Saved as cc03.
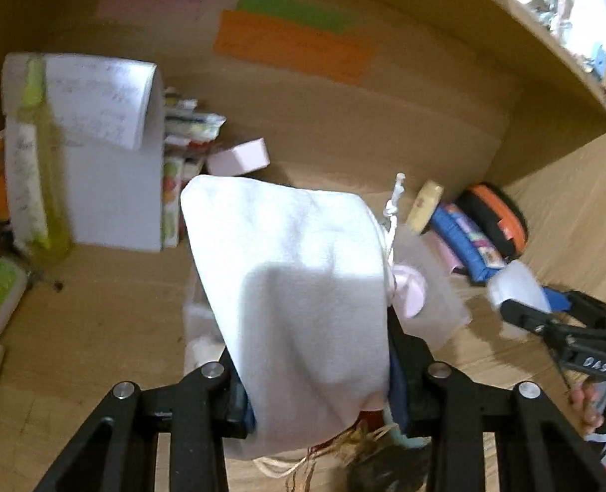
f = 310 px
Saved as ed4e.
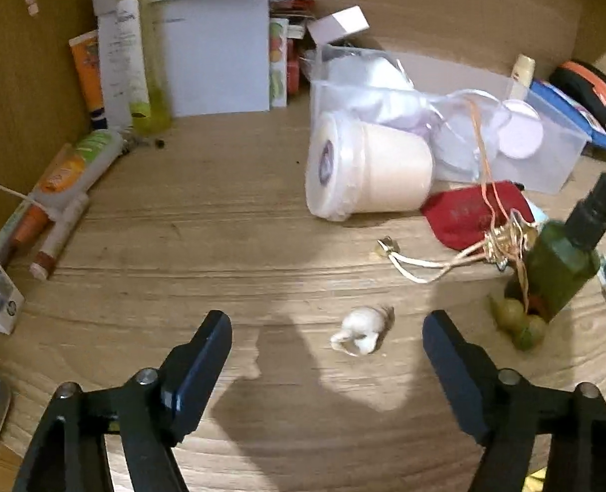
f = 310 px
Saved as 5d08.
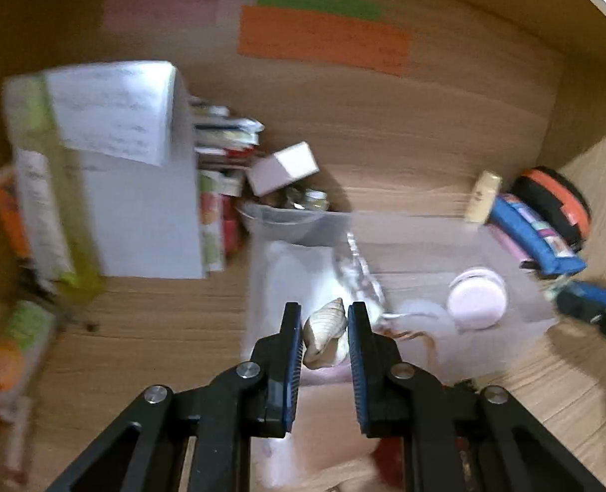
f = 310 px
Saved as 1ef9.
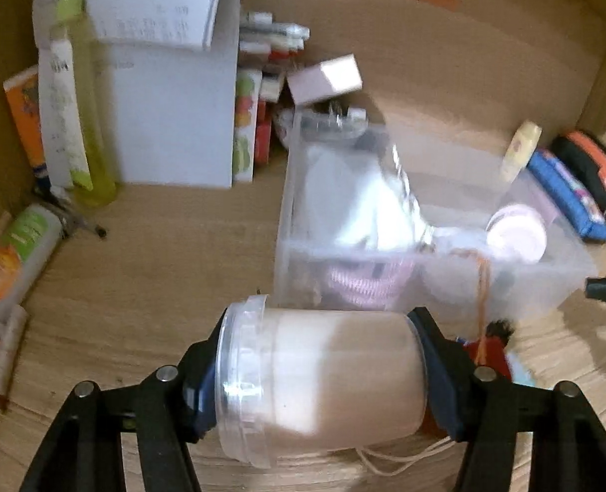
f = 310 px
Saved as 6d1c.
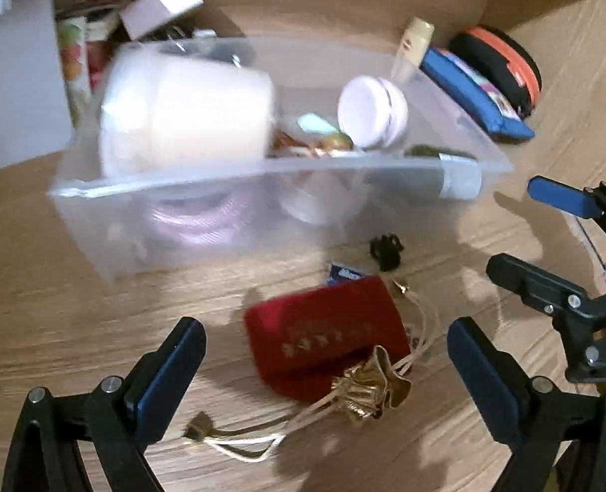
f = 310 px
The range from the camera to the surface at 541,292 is 11 centimeters.
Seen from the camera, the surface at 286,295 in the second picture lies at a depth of 16 centimeters.
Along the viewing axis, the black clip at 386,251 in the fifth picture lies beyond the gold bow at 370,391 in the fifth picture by 7 centimeters.
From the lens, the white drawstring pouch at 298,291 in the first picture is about 8 centimeters away.
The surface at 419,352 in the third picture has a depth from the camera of 17 centimeters.
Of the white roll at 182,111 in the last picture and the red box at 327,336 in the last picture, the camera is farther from the red box.
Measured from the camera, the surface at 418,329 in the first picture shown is 25 centimeters away.
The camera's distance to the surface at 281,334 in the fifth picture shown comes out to 14 centimeters.
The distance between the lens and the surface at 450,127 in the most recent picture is 21 centimeters.
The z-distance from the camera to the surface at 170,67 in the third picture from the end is 15 centimeters.
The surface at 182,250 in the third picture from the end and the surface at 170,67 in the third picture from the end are 18 centimeters apart.
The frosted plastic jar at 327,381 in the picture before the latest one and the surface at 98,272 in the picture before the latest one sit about 20 centimeters from each other.
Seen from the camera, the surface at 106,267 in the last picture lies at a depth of 14 centimeters.
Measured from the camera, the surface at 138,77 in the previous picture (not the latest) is 20 centimeters away.
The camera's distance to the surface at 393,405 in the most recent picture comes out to 12 centimeters.
